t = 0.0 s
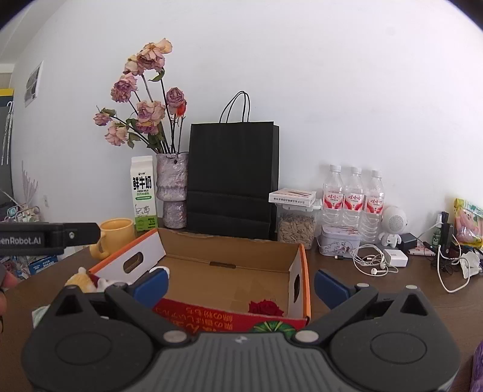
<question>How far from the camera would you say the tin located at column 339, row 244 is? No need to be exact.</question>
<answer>53 cm</answer>
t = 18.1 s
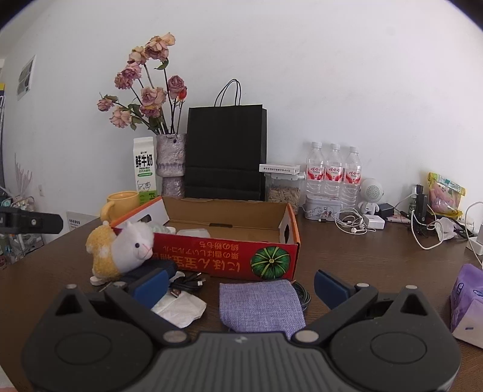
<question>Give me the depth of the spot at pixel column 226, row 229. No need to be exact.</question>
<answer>55 cm</answer>
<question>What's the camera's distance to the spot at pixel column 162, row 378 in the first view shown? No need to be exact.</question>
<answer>4 cm</answer>
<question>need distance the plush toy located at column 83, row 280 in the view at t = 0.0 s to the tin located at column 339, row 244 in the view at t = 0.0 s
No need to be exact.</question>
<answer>55 cm</answer>
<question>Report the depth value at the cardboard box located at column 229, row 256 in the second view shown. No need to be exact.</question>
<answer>34 cm</answer>
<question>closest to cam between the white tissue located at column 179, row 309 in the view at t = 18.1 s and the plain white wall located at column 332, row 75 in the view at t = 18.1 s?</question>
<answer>the white tissue</answer>
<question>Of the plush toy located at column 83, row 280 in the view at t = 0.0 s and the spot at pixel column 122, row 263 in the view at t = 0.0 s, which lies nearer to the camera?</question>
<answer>the plush toy located at column 83, row 280 in the view at t = 0.0 s</answer>
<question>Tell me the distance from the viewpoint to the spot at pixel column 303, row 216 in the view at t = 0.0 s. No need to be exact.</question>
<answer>57 cm</answer>
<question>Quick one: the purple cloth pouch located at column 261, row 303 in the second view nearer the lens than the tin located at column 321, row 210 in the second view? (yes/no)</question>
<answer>yes</answer>
